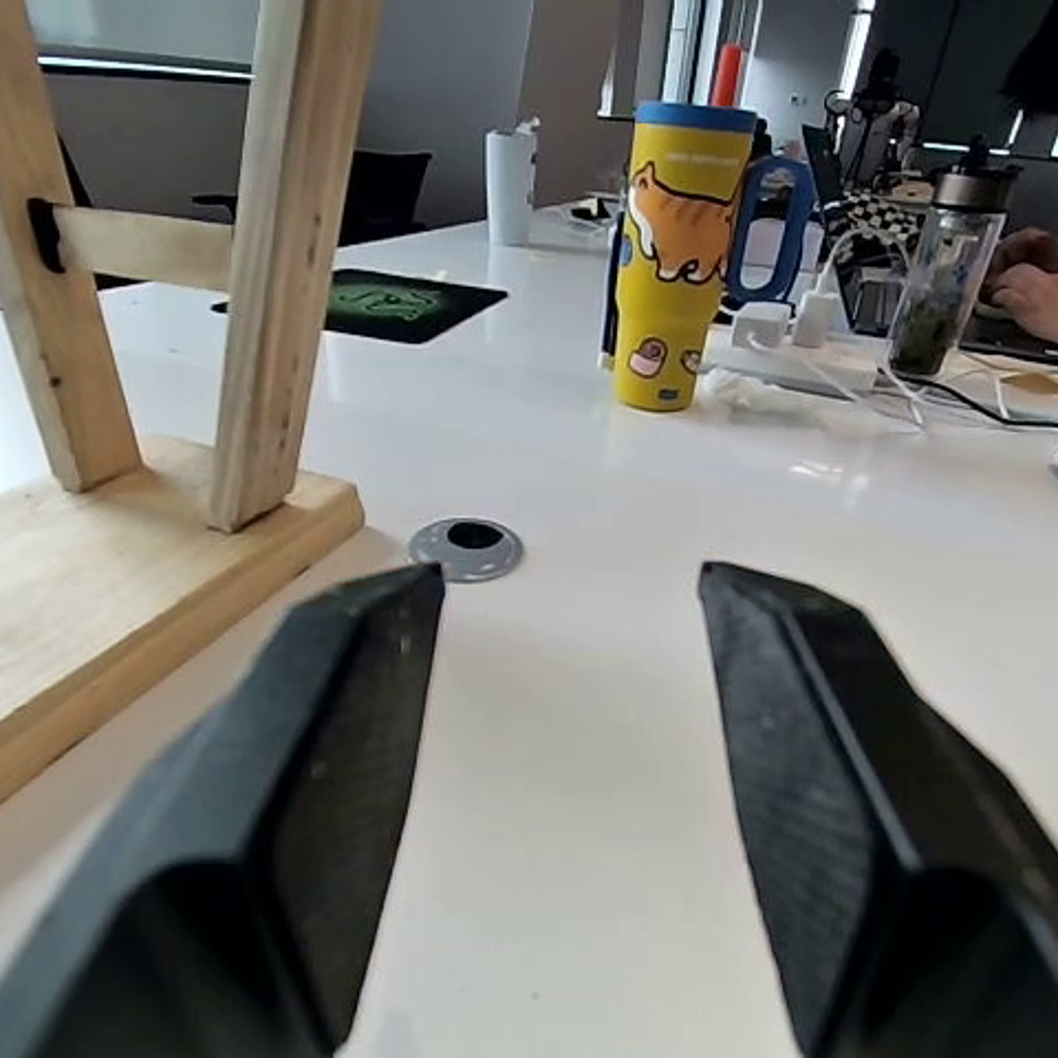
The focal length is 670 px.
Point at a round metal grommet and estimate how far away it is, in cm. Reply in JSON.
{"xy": [477, 549], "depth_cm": 34.2}
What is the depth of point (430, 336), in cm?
69.9
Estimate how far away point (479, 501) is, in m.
0.39
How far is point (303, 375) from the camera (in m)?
0.28
